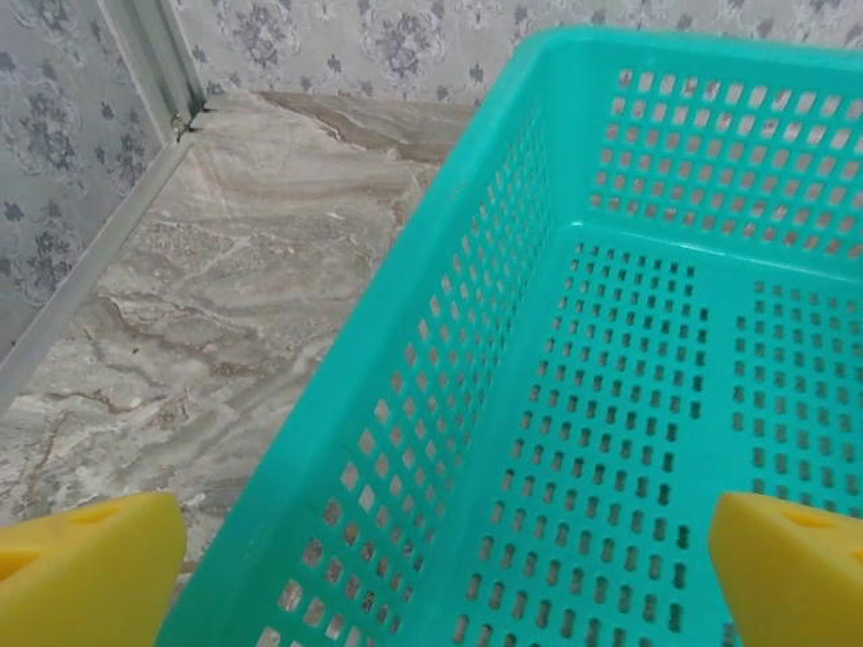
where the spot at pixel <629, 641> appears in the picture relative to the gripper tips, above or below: below
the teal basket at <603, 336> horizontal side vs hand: right
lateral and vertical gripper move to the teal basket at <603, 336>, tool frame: 8.1 cm right and 5.0 cm down
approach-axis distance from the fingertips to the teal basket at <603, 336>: 17.4 cm
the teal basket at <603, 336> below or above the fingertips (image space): above
